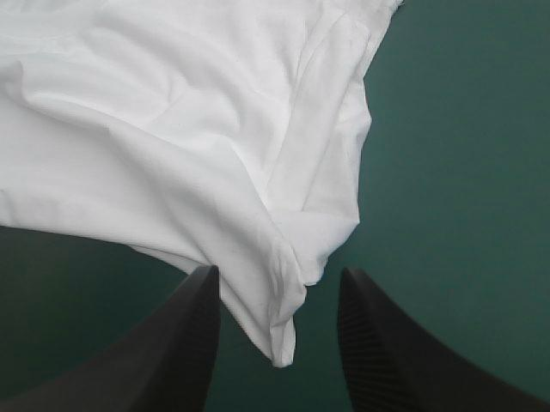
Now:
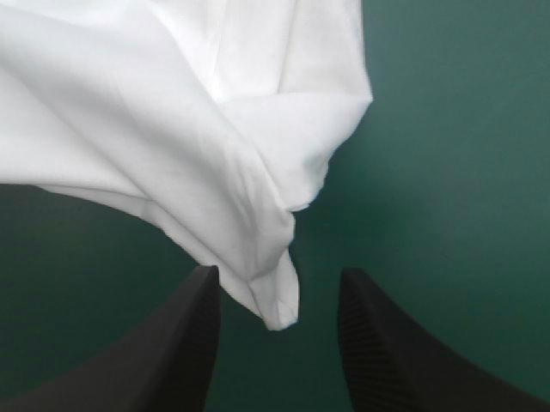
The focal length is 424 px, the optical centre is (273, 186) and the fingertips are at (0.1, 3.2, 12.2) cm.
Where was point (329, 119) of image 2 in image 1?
[333, 232]
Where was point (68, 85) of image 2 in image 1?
[181, 188]
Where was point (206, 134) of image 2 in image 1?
[262, 231]
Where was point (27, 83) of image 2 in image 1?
[151, 182]
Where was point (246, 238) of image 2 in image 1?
[272, 299]
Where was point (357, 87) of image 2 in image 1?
[351, 213]
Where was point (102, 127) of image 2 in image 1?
[194, 216]
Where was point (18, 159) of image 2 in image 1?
[124, 226]
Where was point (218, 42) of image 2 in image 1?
[270, 173]
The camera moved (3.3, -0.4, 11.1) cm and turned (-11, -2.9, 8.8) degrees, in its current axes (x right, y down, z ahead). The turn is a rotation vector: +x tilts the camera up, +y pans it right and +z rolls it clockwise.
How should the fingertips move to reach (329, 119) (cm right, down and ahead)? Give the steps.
Match in image 1: (333, 232)
Lens distortion: small
Corrected for the turn = (333, 232) rotated by (11, 2.9, -8.8) degrees = (355, 139)
Disparity in x = 355 - 329 = 26 px
Pixels from centre = 355 - 273 = 82 px
Depth = (focal length × move right - pixels from centre × move ahead) / disparity = (424 × 3.3 - 82 × 11.1) / 26 = (1399.2 - 910.2) / 26 = 489 / 26 = 18.8 cm
Right of the camera = (x - centre x) × depth / focal length = (329 - 273) × 18.8 / 424 = 2.5 cm
Down from the camera = (y - centre y) × depth / focal length = (119 - 186) × 18.8 / 424 = -3.0 cm
Offset = (right, down, depth) - fingertips = (2.5, -3.0, 18.8) - (0.1, 3.2, 12.2) = (2.4, -6.2, 6.6) cm
If I closed now, would that point be between the fingertips? no
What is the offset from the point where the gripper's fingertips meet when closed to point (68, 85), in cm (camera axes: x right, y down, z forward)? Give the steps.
Match in image 1: (181, 188)
Lens distortion: small
Corrected for the turn = (181, 188) rotated by (11, 2.9, -8.8) degrees = (197, 119)
Disparity in x = 197 - 68 = 129 px
Pixels from centre = 197 - 273 = -76 px
Depth = (focal length × move right - pixels from centre × move ahead) / disparity = (424 × 3.3 - (-76) × 11.1) / 129 = (1399.2 - (-843.6)) / 129 = 2242.8 / 129 = 17.4 cm
Right of the camera = (x - centre x) × depth / focal length = (68 - 273) × 17.4 / 424 = -8.4 cm
Down from the camera = (y - centre y) × depth / focal length = (85 - 186) × 17.4 / 424 = -4.1 cm
Offset = (right, down, depth) - fingertips = (-8.4, -4.1, 17.4) - (0.1, 3.2, 12.2) = (-8.5, -7.3, 5.2) cm
If I closed now, would that point be between the fingertips? no
